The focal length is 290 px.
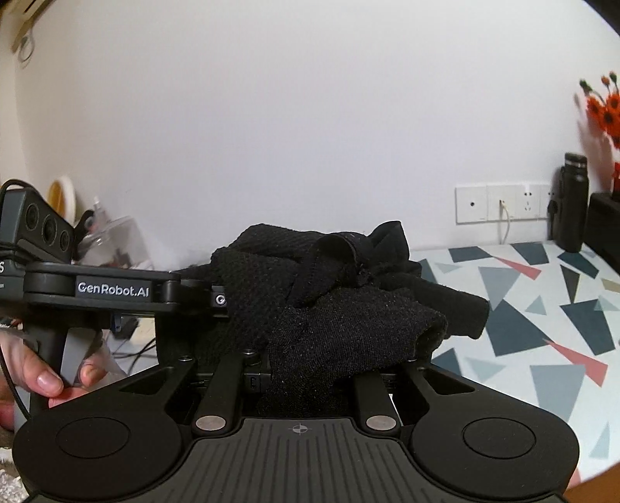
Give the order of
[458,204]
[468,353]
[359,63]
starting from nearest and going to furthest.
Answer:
[468,353] → [359,63] → [458,204]

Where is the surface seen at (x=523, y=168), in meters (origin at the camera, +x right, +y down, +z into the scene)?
(0.574, -0.252, 0.528)

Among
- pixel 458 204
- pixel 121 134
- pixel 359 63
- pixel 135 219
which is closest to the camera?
pixel 359 63

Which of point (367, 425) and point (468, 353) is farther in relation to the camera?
point (468, 353)

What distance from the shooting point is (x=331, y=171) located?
2.177 feet

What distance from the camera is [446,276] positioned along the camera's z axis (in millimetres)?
562

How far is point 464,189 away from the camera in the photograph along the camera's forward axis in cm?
59.9

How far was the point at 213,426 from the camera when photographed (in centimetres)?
5.6

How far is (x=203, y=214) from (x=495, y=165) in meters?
0.79

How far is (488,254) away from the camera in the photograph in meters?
0.59

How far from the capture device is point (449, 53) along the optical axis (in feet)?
1.50

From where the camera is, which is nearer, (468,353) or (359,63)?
(468,353)

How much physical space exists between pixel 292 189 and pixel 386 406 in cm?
68.2

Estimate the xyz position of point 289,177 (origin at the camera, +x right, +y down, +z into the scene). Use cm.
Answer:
(-1.2, -22.5, 69.2)

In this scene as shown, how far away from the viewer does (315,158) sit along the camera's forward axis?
0.66m

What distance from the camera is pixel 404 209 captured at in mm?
662

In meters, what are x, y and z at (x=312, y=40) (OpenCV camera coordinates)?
(0.042, -0.530, 0.521)

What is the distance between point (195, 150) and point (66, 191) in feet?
1.74

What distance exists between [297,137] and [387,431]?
0.68 meters

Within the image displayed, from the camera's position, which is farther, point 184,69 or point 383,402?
point 184,69

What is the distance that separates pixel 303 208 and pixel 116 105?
2.220ft

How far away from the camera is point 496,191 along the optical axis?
574 mm

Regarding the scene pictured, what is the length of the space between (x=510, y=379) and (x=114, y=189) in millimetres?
1118
